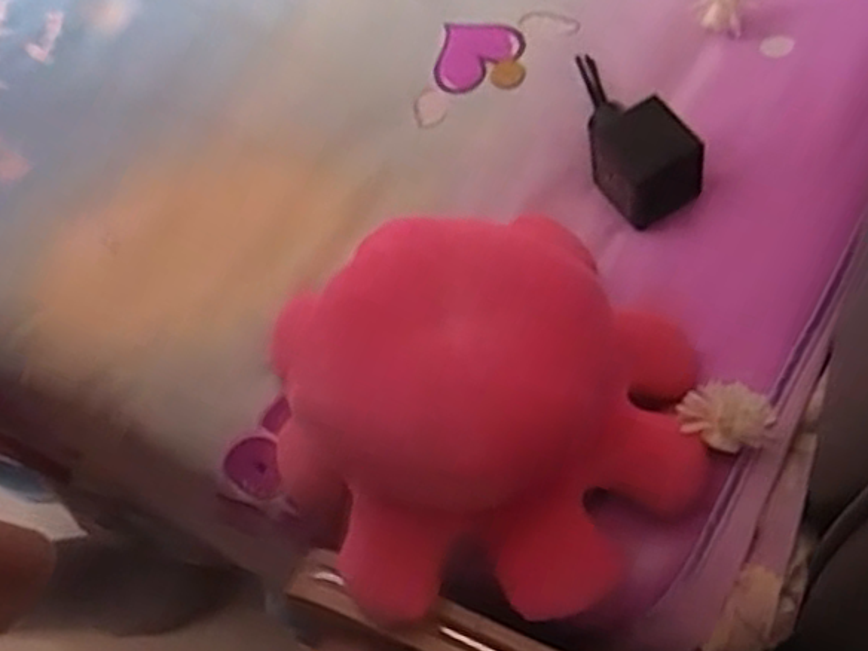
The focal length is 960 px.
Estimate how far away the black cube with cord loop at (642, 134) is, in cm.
53.5
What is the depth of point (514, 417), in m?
0.35
